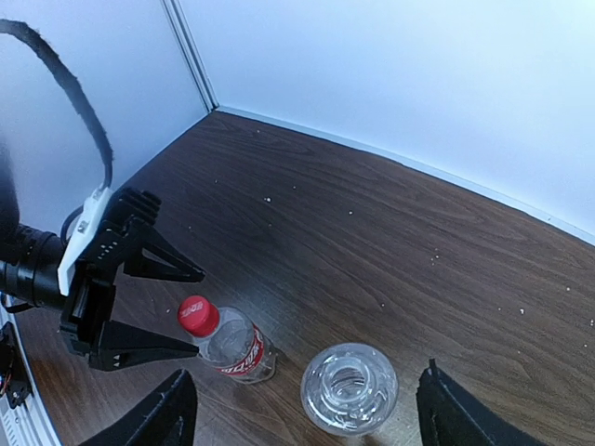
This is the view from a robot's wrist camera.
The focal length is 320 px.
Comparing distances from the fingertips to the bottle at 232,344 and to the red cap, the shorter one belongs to the red cap.
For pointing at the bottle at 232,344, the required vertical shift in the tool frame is down.
